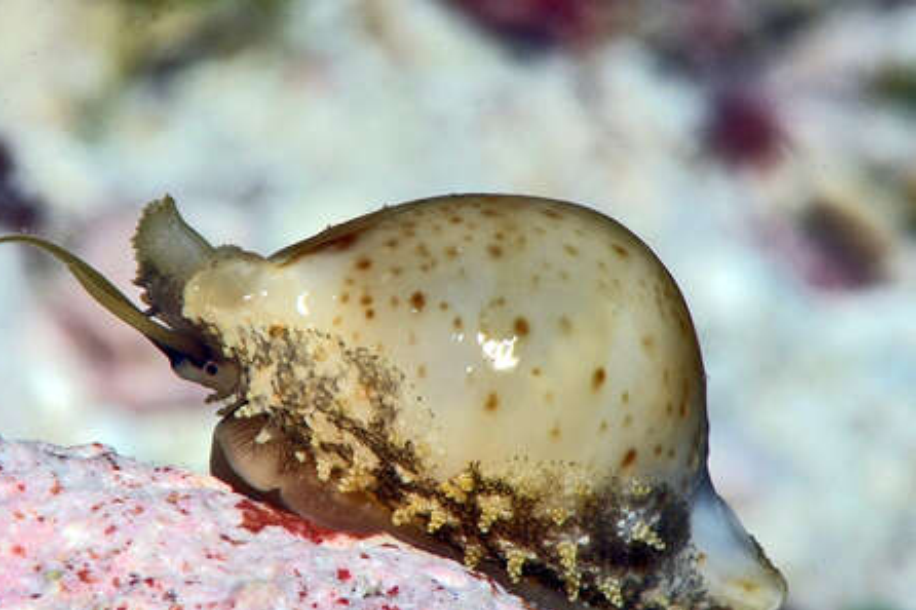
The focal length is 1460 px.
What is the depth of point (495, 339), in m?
0.055
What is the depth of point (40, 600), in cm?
4.8
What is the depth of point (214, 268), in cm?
5.8
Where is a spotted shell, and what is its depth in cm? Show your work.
Position in the image: (469, 393)
Edge pixels: (136, 251), (783, 584)
Span in the image = √((783 - 136)² + (584 - 251)²) = 728 px
Actual span ≈ 2.8 cm
Distance = focal length · actual span / span in the image = 1460 · 2.8 / 728 = 5.6 cm
